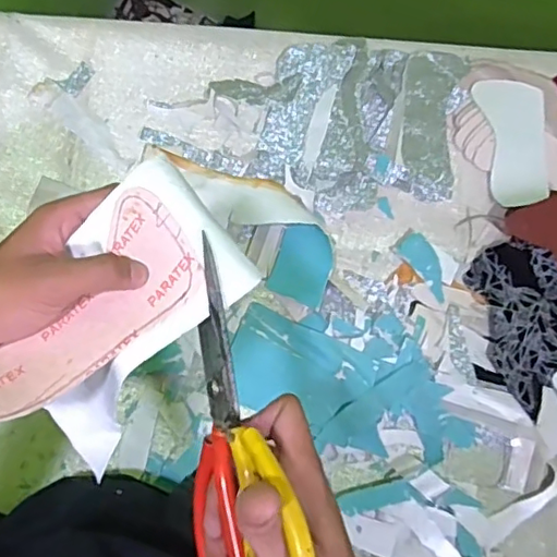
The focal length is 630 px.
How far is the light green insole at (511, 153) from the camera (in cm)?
72.8
